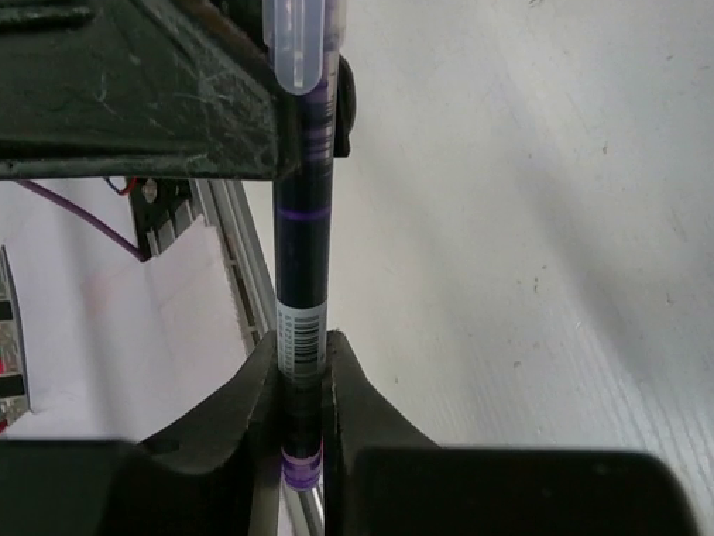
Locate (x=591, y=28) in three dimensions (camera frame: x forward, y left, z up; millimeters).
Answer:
(206, -85, 87)

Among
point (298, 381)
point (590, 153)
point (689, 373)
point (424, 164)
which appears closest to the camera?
point (298, 381)

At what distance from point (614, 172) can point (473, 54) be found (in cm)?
8.1

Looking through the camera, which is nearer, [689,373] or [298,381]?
[298,381]

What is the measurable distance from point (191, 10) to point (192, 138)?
0.055 ft

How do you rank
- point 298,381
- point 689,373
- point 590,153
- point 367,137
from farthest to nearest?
point 367,137
point 590,153
point 689,373
point 298,381

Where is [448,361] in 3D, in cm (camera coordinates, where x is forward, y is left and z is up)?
(25.2, -4.1, -4.3)

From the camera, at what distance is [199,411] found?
88mm

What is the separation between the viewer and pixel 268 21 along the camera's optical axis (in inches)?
3.09

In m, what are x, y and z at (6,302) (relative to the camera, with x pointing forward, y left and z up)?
(0.748, 0.493, -0.048)

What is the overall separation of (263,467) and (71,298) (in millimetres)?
585

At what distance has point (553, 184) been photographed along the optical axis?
0.217m

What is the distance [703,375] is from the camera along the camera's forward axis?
18.3 centimetres

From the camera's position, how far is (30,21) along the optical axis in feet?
0.252

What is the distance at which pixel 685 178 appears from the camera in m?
0.186

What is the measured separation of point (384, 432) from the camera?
0.080 m

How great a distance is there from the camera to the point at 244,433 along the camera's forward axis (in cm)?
7.8

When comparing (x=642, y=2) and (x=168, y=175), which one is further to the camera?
(x=642, y=2)

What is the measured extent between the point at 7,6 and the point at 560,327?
199 mm

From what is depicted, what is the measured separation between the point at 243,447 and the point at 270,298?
0.908 feet

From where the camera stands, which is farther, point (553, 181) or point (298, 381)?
point (553, 181)

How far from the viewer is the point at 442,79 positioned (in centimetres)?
25.1

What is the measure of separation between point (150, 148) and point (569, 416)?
0.619 feet
